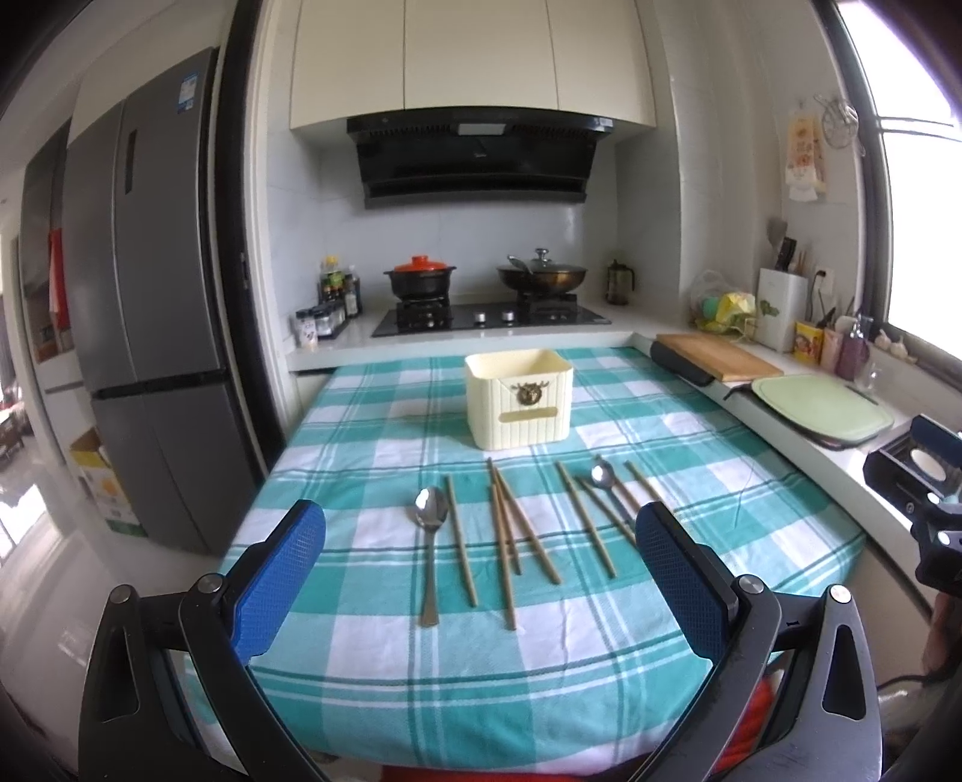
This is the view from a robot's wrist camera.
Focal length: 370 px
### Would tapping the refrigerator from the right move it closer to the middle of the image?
no

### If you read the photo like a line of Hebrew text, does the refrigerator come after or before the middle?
after

